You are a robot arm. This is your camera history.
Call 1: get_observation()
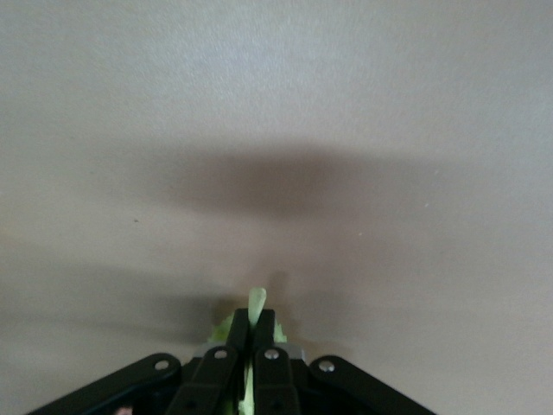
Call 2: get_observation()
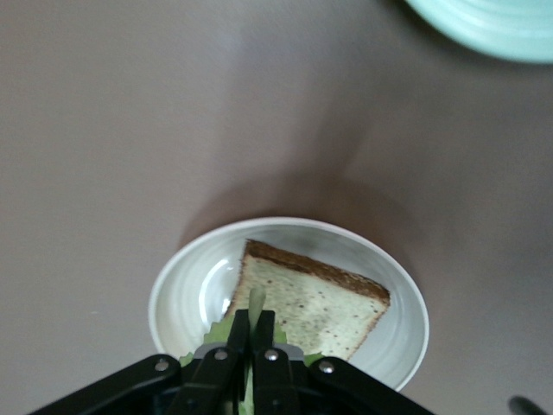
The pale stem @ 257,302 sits 6 inches from the camera.
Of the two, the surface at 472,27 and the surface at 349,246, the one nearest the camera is the surface at 472,27.
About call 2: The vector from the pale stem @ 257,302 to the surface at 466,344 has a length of 8 inches.
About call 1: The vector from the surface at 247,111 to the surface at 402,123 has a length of 3 inches.
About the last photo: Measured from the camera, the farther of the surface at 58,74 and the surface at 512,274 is the surface at 512,274.
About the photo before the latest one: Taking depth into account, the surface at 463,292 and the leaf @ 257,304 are 4 inches apart.
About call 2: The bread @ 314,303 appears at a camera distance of 9 inches.
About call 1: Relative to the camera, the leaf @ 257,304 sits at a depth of 6 inches.
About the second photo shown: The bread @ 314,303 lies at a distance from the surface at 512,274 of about 5 inches.
